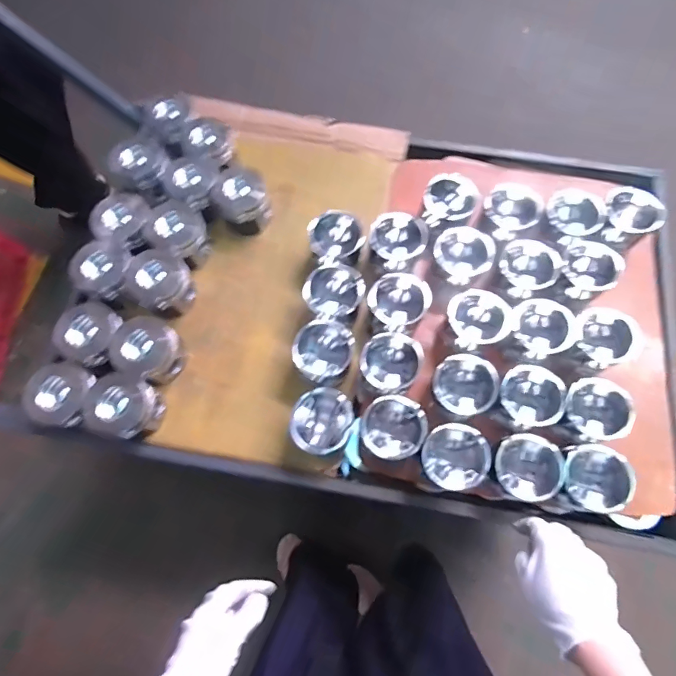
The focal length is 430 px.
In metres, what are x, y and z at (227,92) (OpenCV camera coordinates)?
(-0.524, -1.165, 2.062)

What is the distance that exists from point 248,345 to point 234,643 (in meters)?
0.472

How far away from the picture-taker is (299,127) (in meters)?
0.913

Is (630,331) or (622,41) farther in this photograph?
(622,41)

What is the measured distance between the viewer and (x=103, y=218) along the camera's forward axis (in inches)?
29.85

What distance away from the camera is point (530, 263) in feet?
2.505

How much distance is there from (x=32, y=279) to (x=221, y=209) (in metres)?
1.158

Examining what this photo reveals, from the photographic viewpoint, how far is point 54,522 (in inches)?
55.48

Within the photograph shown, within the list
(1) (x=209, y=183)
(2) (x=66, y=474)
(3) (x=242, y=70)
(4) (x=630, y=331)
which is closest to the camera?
(4) (x=630, y=331)

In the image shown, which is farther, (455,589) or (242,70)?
(242,70)

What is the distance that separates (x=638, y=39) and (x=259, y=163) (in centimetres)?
226.5

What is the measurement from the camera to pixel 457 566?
1.301m

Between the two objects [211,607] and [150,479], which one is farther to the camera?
[150,479]

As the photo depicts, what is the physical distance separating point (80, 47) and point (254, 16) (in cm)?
79.1

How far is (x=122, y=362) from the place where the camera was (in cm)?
68.1

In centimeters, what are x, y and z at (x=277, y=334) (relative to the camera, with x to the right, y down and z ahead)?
(-11.1, -0.7, 80.2)

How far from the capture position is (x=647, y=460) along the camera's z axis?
72.3cm

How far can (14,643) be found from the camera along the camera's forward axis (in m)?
1.288

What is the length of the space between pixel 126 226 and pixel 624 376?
3.045ft

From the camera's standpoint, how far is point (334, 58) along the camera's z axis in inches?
82.99

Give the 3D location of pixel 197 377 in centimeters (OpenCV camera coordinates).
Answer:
(-24.9, 7.1, 77.0)

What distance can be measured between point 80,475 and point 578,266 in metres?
1.580

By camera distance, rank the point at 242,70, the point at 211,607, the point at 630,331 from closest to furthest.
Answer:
the point at 211,607 < the point at 630,331 < the point at 242,70
